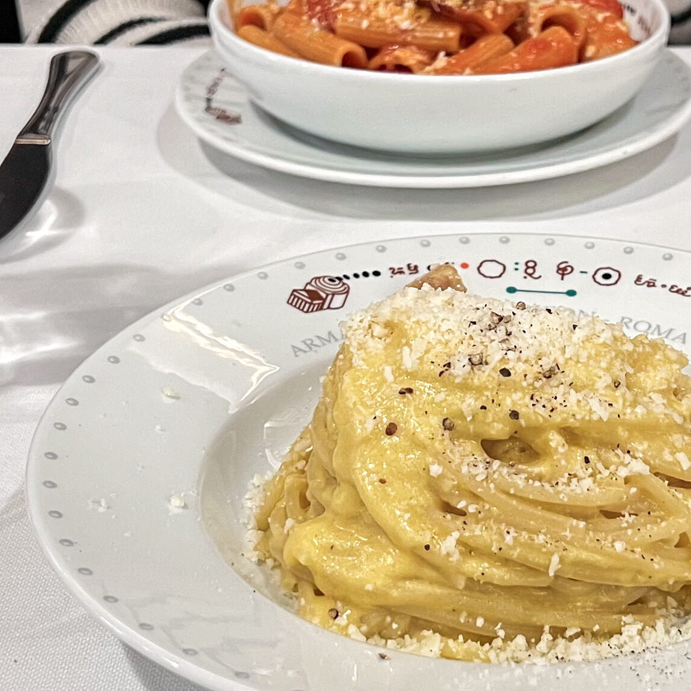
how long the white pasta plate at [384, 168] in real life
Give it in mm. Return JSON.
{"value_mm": 199}
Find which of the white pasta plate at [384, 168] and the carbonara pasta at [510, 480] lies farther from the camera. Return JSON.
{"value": "white pasta plate"}
